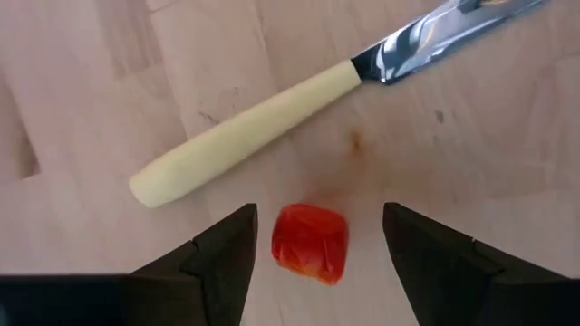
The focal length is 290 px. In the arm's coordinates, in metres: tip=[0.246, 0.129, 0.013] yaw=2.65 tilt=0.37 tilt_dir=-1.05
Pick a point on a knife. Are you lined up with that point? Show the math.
Knife: at (299, 109)
Spot straight below the gripper: (319, 214)
Error right in the picture ≈ -0.010 m
Error up in the picture ≈ 0.039 m
Picture right, in the arm's axes = (cos(yaw), sin(yaw)) = (cos(2.65), sin(2.65)) = (-0.882, 0.472)
Picture up, in the arm's axes = (-sin(yaw), cos(yaw)) = (-0.472, -0.882)
Move = error right × picture right + error up × picture up = -0.010 × (-0.882, 0.472) + 0.039 × (-0.472, -0.882) = (-0.010, -0.039) m
Goal = tip + move = (0.246, 0.129) + (-0.010, -0.039) = (0.236, 0.090) m
Distance to move = √((-0.010)² + (-0.039)²) = 0.040 m
Lined up (within 0.02 m)? 0.040 ≥ 0.02, so no
